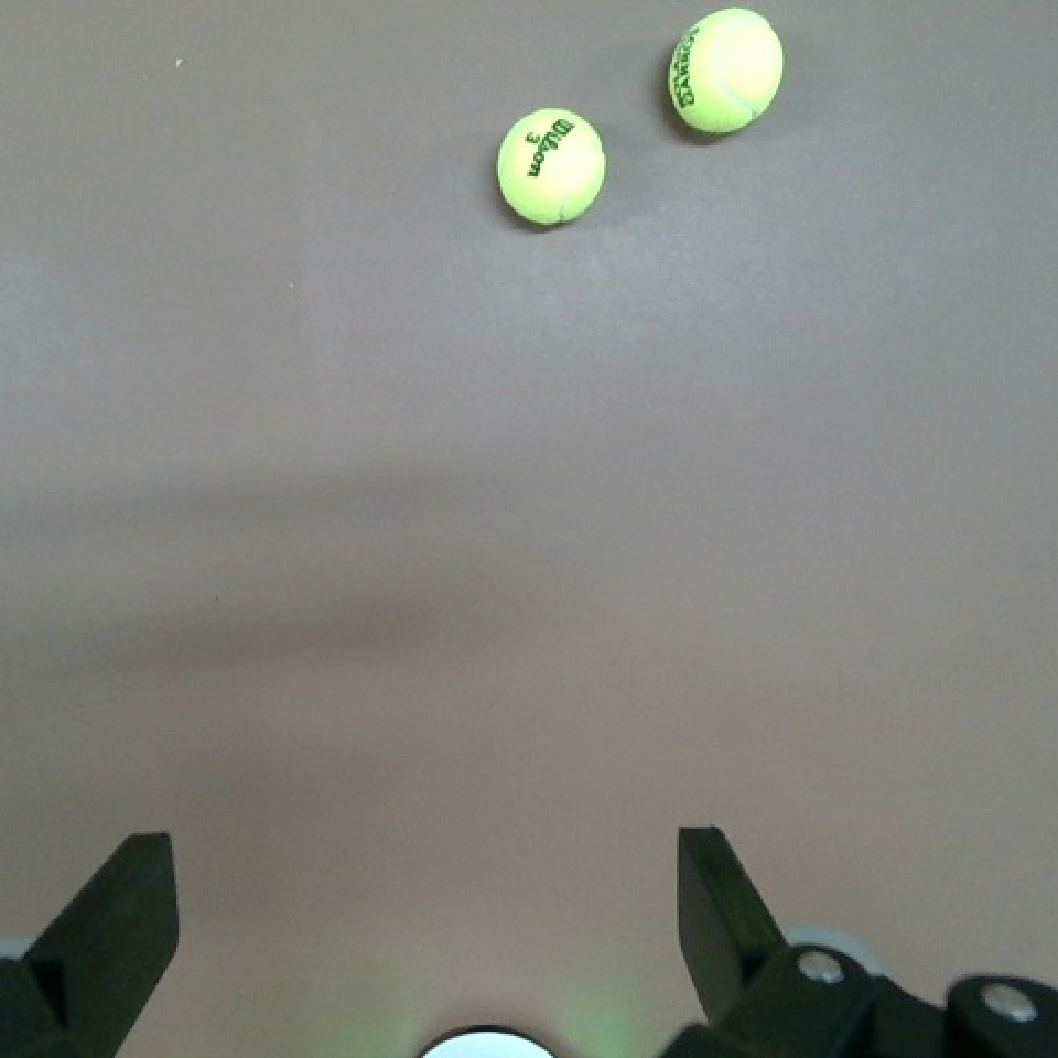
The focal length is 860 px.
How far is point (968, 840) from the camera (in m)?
0.675
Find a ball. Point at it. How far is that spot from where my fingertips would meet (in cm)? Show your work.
Where the fingertips would meet: at (427, 842), depth ≈ 16.4 cm
Ball: at (549, 155), depth ≈ 51.8 cm
Ahead = object depth - fingertip depth = 51.8 - 16.4 = 35.4 cm
Right of the fingertips ≈ 5.1 cm
Down from the fingertips ≈ -28.9 cm
Straight-line distance = sqrt(ahead^2 + right^2 + down^2) = sqrt(35.4^2 + 5.1^2 + (-28.9)^2) = 46.0 cm
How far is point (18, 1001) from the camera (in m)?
0.100
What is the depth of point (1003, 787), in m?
0.664
